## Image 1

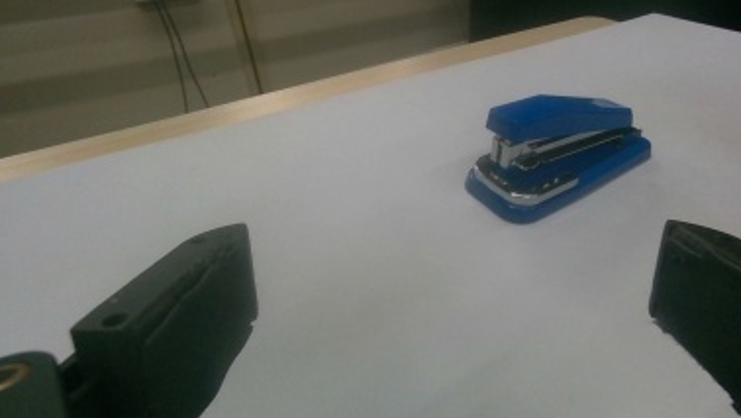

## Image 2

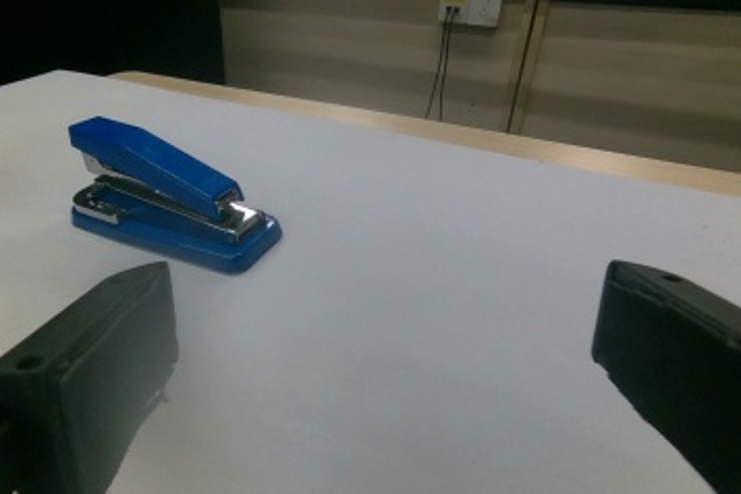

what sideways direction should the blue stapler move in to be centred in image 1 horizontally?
left
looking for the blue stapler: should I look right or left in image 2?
left
